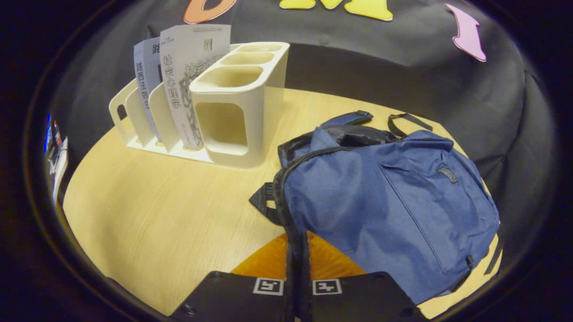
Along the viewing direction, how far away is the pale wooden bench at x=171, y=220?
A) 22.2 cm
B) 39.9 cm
A
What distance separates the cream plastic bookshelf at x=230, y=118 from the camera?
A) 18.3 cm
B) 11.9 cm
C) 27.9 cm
C
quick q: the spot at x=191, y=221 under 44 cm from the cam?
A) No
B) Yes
B
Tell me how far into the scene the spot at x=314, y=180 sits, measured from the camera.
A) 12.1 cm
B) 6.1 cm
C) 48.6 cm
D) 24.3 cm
D
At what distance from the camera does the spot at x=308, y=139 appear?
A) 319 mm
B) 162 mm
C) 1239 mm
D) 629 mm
A
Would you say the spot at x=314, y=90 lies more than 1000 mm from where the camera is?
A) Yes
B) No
B
